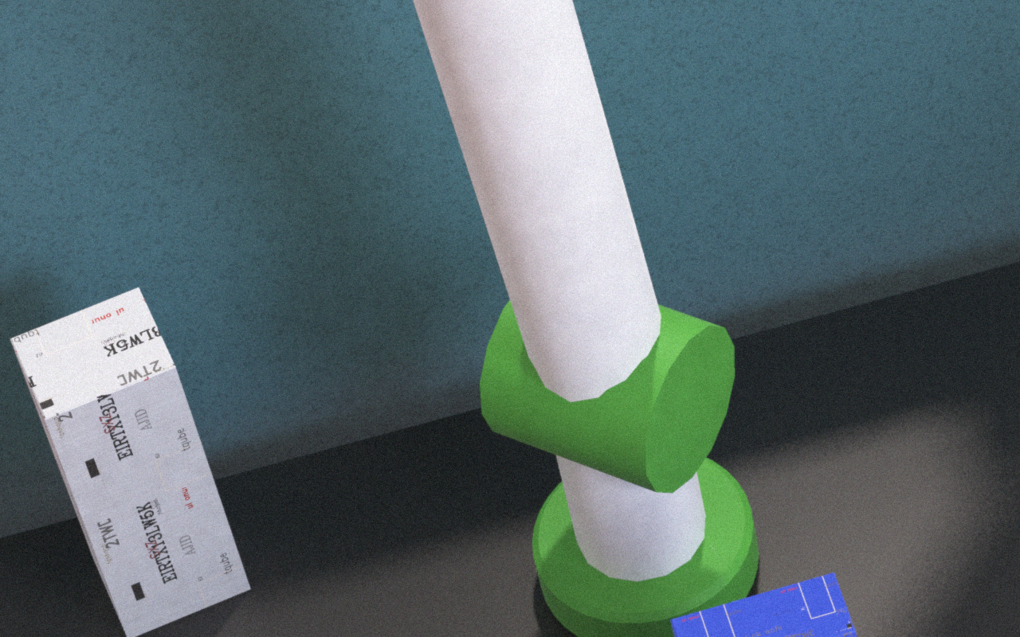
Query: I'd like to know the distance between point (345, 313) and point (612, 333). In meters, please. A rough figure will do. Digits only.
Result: 0.3
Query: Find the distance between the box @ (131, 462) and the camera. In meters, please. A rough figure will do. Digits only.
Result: 2.4
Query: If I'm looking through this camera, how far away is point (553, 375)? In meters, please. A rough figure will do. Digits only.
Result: 2.3
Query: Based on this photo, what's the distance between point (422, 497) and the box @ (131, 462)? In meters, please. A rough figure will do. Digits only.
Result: 0.2
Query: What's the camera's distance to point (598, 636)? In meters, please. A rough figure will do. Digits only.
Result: 2.4
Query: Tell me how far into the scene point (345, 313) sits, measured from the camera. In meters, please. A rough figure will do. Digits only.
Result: 2.6
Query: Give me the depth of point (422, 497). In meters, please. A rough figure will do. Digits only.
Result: 2.5
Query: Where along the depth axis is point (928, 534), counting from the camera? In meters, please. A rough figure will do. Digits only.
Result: 2.5
